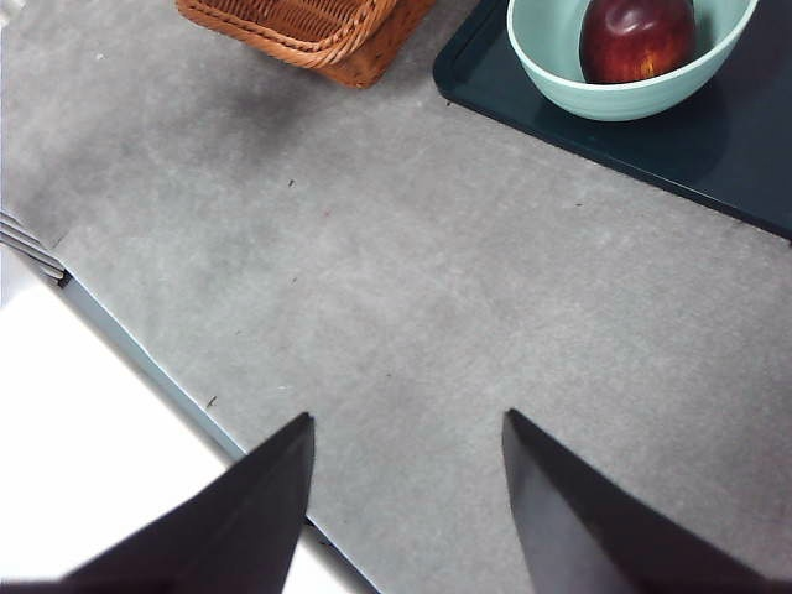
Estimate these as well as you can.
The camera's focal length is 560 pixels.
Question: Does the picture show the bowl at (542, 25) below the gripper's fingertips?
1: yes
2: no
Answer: 2

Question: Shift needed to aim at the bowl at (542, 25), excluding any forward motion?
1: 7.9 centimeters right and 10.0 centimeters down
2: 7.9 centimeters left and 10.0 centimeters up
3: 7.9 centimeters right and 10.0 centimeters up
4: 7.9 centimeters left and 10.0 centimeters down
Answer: 3

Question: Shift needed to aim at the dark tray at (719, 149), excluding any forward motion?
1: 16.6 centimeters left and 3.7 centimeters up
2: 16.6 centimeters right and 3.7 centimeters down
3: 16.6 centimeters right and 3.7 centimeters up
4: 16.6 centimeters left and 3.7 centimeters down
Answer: 3

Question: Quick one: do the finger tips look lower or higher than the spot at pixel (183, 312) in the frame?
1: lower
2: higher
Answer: 1

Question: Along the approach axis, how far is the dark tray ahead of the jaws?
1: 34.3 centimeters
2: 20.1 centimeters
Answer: 2

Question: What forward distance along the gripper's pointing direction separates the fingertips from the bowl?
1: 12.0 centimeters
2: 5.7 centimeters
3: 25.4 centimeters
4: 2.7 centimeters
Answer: 3

